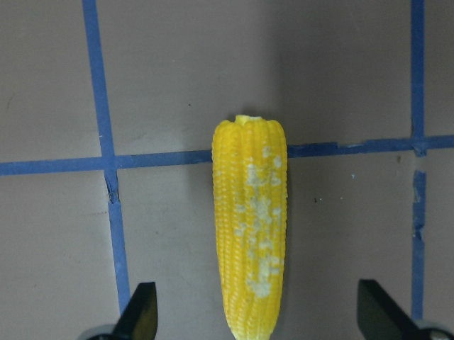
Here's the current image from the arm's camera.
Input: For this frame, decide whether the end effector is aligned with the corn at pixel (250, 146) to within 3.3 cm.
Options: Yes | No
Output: No
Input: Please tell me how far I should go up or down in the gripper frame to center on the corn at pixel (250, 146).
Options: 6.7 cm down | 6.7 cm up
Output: 6.7 cm up
